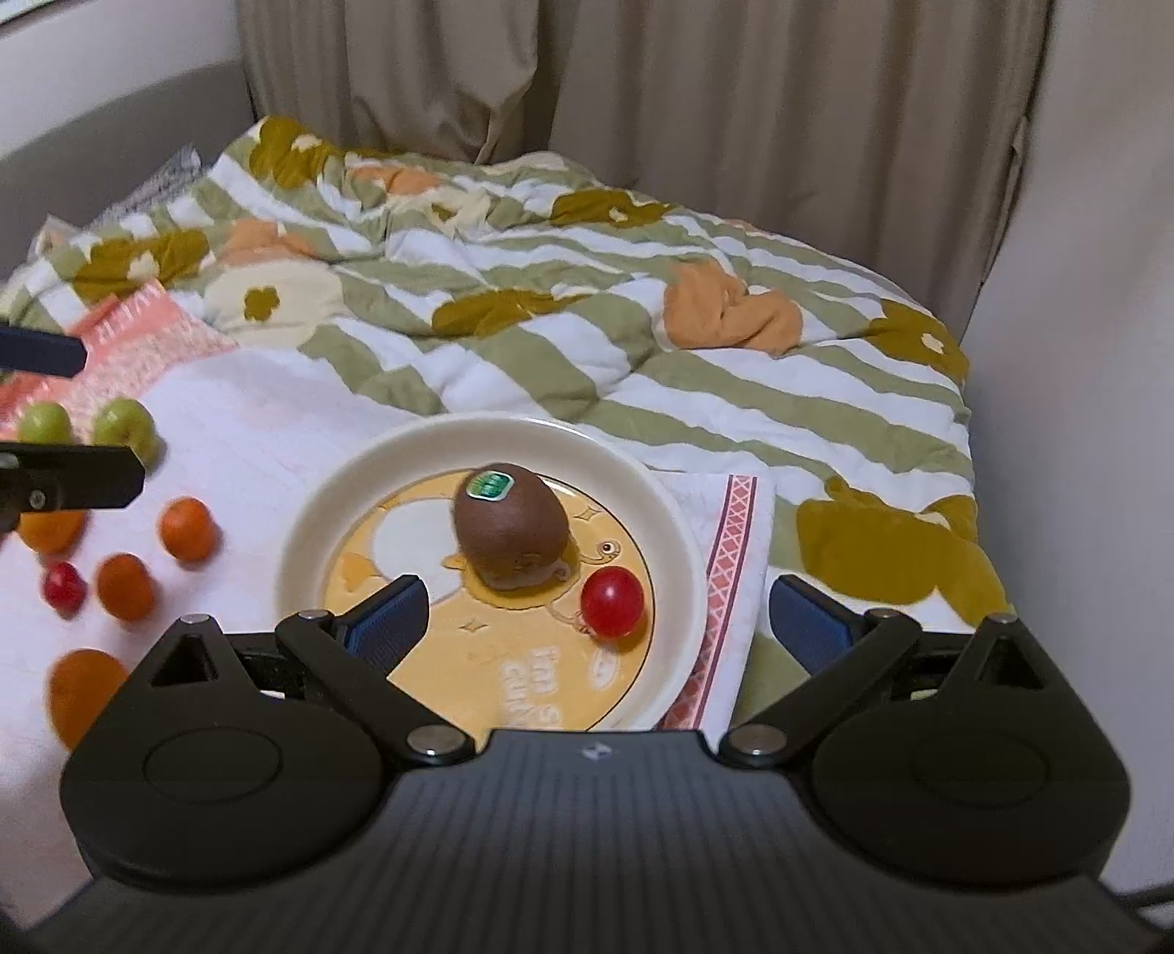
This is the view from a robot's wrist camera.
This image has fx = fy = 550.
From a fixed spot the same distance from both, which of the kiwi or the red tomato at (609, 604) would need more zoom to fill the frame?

the red tomato

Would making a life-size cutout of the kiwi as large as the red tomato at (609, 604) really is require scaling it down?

yes

